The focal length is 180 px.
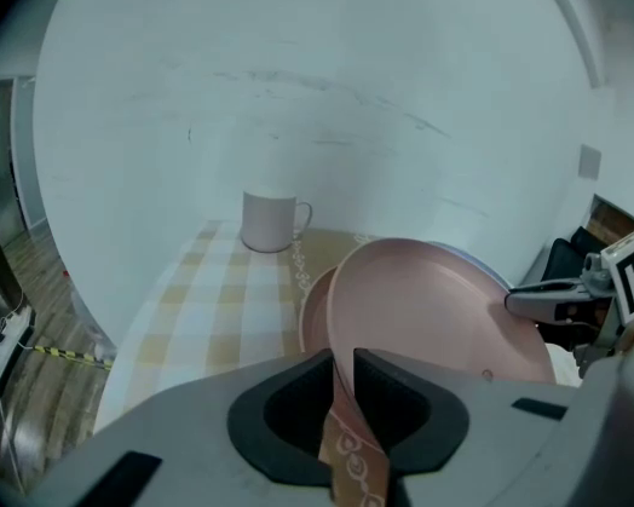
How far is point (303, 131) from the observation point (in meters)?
0.306

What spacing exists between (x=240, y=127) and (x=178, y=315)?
0.312m

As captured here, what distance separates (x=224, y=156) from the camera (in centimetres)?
30.7

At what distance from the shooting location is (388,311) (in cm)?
16.0

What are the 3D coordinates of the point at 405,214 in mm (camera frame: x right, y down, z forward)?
(225, -102, 428)

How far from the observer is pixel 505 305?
147 millimetres

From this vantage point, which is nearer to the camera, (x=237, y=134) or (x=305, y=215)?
(x=237, y=134)

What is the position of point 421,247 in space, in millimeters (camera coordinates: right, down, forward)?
(127, -8, 201)

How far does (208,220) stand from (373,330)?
37.5 centimetres

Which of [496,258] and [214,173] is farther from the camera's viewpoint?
[496,258]

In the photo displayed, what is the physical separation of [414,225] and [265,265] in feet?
1.296

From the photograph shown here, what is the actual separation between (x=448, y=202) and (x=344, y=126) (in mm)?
351

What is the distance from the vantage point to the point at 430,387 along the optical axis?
0.174ft

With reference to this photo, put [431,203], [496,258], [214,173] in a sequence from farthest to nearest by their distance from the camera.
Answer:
[496,258] → [431,203] → [214,173]

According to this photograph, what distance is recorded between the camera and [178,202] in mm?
330

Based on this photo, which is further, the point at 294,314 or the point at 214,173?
the point at 214,173

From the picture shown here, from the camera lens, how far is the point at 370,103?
0.947ft

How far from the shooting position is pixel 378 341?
0.460 ft

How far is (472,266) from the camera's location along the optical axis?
0.607ft

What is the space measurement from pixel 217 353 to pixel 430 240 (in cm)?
56.4

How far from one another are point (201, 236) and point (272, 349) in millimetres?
253

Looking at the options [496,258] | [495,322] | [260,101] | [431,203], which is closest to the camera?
[495,322]

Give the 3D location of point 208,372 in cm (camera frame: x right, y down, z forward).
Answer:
(-9.6, 10.0, 13.0)
